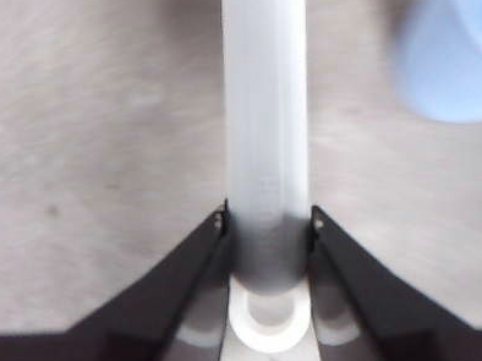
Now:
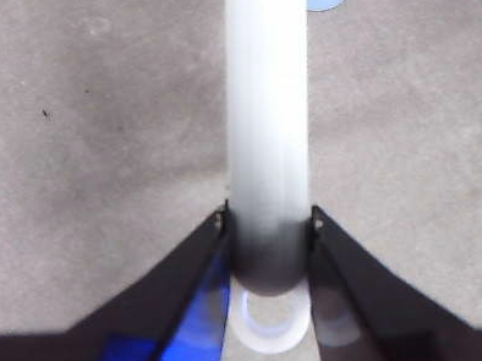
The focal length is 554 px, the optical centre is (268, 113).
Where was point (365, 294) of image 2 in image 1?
on the gripper
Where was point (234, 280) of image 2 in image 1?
moved
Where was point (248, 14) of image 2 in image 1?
moved
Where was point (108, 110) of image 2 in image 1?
[137, 221]
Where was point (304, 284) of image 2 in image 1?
moved
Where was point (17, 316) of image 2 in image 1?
out of view
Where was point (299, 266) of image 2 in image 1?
moved
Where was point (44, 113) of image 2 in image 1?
[51, 209]
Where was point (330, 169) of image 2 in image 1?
hidden
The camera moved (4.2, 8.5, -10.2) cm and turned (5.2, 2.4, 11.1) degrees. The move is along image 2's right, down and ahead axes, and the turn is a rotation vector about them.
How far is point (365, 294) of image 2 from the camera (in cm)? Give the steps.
Match in image 1: it moves with the camera, so can't triangulate
Depth ≈ 8.9 cm
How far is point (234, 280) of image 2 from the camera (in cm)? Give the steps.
Match in image 1: it moved, so can't triangulate
Depth ≈ 12.2 cm
